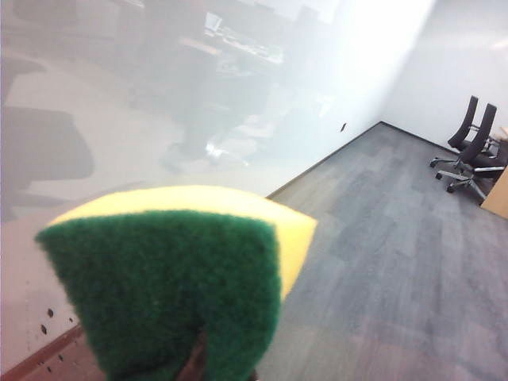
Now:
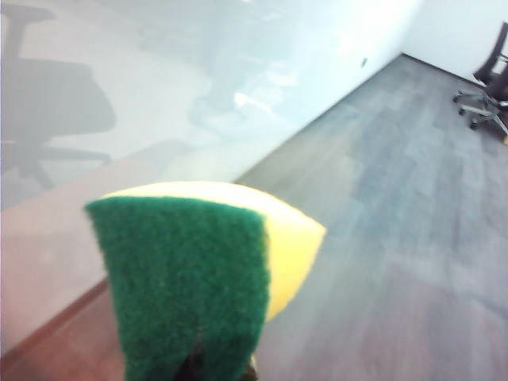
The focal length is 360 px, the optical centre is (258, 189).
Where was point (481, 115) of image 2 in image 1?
[457, 179]
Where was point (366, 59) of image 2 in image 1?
[346, 123]
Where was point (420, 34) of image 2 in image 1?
[397, 105]
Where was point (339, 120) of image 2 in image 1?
[320, 179]
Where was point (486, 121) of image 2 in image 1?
[463, 185]
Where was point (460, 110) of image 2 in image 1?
[437, 175]
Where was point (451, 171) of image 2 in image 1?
[430, 232]
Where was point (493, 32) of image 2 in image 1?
[464, 105]
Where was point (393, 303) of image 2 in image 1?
[374, 367]
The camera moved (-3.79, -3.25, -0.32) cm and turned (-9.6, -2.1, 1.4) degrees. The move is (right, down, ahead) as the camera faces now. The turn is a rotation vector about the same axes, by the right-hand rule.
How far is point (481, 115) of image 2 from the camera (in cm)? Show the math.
Same point in image 1: (457, 179)
Lens distortion: small
Without the rotation = (457, 179) rotated by (9.6, 2.1, -1.4) degrees = (478, 112)
Disparity in x = 478 − 481 = -3 px, too small to triangulate
Depth ≈ 395.1 cm
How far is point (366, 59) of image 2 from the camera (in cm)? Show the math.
Same point in image 1: (346, 123)
Lens distortion: small
Without the rotation = (346, 123) rotated by (9.6, 2.1, -1.4) degrees = (362, 55)
Disparity in x = 362 − 366 = -4 px, too small to triangulate
Depth ≈ 330.7 cm
